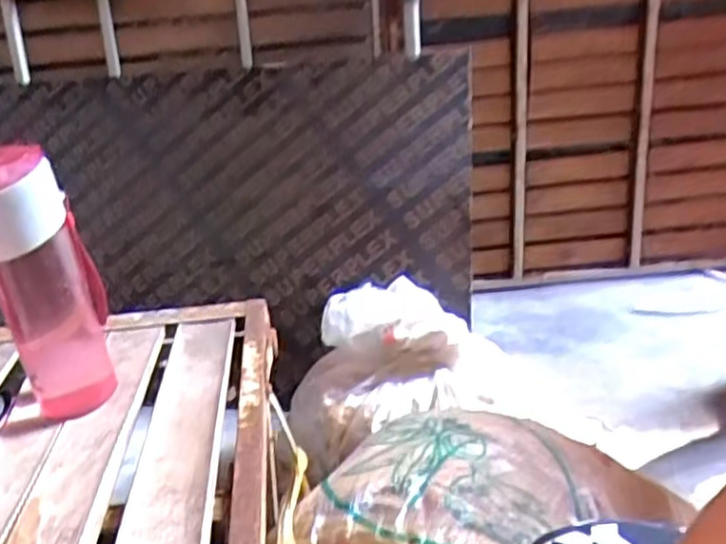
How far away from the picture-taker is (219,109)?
125.7 cm

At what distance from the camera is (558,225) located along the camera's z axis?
198.9 cm

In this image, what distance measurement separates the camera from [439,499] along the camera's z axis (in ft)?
2.046

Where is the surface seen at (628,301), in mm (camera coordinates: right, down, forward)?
(675, 74, 1858)

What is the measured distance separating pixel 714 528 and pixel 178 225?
111.6 centimetres

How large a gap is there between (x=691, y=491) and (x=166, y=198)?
0.985 meters

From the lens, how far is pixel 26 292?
1.750ft

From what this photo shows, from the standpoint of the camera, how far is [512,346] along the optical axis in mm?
1604

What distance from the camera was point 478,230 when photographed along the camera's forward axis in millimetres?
1849

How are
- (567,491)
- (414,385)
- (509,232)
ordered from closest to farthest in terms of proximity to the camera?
(567,491) → (414,385) → (509,232)

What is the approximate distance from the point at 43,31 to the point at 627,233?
1624 mm

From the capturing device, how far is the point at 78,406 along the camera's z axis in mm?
588

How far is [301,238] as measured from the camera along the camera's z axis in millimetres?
1313

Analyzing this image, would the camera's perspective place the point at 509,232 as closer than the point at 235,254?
No

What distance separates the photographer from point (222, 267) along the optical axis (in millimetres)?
1330

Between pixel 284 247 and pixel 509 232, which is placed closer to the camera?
pixel 284 247

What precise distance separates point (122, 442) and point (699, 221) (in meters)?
1.958

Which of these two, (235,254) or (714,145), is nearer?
(235,254)

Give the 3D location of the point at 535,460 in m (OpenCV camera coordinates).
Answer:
(0.173, 0.192, 0.730)

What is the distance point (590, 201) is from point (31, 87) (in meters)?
1.472

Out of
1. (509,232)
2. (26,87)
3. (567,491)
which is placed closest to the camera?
(567,491)

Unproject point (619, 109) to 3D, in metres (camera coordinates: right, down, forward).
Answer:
(0.715, -0.455, 2.026)

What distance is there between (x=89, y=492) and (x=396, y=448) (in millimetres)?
319
